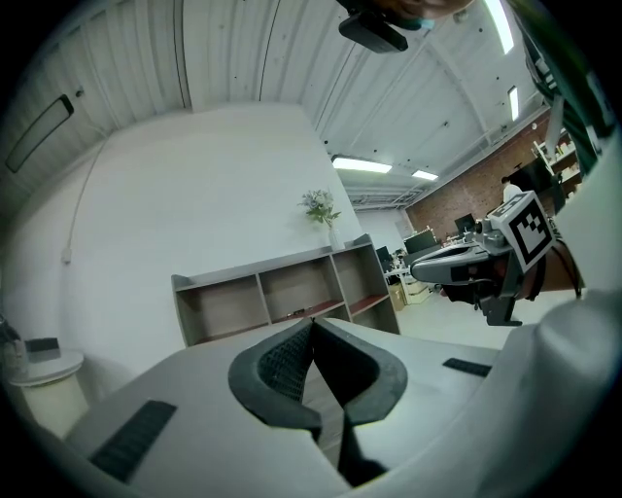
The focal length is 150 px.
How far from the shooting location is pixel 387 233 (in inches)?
193.33

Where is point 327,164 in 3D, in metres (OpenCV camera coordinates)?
(0.118, -0.649, 1.046)

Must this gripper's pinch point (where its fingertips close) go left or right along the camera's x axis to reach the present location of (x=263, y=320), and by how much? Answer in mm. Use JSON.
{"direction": "left", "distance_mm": 231}

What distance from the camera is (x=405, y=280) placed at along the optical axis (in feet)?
9.810

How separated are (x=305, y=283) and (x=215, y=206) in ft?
2.115

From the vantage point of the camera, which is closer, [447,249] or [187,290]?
[447,249]

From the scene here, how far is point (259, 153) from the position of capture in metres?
0.895

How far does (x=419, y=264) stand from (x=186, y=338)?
736 millimetres

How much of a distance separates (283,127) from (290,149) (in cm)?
30.9

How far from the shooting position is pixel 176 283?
0.447 metres

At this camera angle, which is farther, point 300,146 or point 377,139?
point 377,139

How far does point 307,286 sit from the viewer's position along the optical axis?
72.5 centimetres

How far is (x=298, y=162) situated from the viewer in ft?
3.173

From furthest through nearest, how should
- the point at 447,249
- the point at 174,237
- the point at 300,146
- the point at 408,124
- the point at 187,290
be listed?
the point at 408,124 > the point at 300,146 > the point at 174,237 > the point at 187,290 > the point at 447,249

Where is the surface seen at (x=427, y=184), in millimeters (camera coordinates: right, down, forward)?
(4408, -2459, 4511)

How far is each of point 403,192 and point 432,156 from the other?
1714 mm

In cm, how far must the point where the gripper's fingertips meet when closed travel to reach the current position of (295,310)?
62.3

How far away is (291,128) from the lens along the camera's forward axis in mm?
1072

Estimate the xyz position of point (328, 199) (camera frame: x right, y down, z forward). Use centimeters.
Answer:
(7.9, -23.7, 69.2)

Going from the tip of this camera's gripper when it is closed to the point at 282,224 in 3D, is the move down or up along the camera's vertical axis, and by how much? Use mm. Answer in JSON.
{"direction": "up", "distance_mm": 189}

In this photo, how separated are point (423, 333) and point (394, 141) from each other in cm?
337.7

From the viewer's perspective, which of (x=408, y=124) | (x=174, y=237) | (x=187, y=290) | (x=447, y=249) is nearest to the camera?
(x=447, y=249)

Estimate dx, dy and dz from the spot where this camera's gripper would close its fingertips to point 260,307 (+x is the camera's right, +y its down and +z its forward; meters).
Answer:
(-0.245, 0.224, 0.530)

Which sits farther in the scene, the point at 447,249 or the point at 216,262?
the point at 216,262

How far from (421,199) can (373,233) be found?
2.923m

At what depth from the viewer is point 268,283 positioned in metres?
0.671

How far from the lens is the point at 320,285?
0.746 meters
